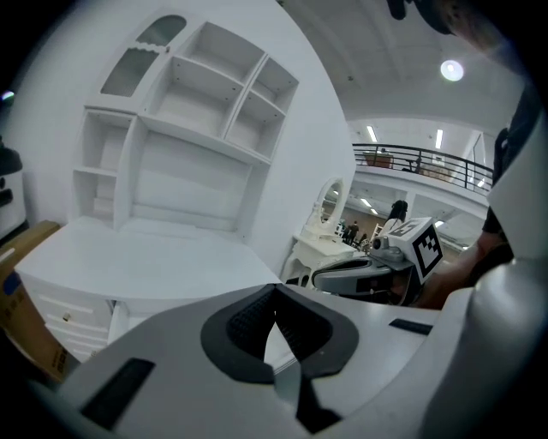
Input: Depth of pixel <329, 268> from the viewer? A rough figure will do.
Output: 18 centimeters
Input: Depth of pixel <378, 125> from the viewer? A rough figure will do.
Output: 269 centimeters
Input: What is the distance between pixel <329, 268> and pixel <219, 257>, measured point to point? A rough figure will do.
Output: 50 centimeters
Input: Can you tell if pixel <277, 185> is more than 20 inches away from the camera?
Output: yes
